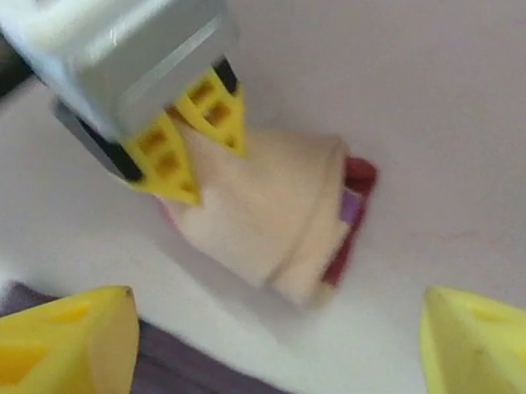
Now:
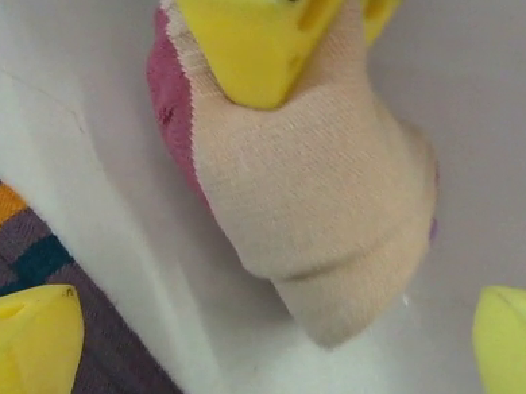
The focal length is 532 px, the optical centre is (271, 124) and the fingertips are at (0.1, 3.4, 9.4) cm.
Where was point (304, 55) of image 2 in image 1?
[189, 178]
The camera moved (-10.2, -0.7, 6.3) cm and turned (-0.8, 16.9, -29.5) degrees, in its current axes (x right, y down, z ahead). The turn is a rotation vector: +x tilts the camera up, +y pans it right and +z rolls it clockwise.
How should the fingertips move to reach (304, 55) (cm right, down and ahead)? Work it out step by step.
In image 1: (189, 178)
Lens distortion: small
With the camera's turn undone = (189, 178) rotated by (0.8, -16.9, 29.5) degrees = (6, 81)
Parallax in x = 6 - 304 = -298 px
Pixels from centre = 6 - 271 = -265 px
Depth = (focal length * move right - pixels from centre * move ahead) / parallax = (532 * (-10.2) - (-265) * 6.3) / (-298) = (-5426.4 - (-1669.5)) / (-298) = -3756.9 / (-298) = 12.6 cm
Right of the camera = (x - centre x) * depth / focal length = (304 - 271) * 12.6 / 532 = 0.8 cm
Down from the camera = (y - centre y) * depth / focal length = (55 - 124) * 12.6 / 532 = -1.6 cm
From the fingertips = (right, down, depth) - fingertips = (0.8, -1.6, 12.6) - (0.1, 3.4, 9.4) = (0.7, -5.0, 3.2) cm
Between the fingers? no
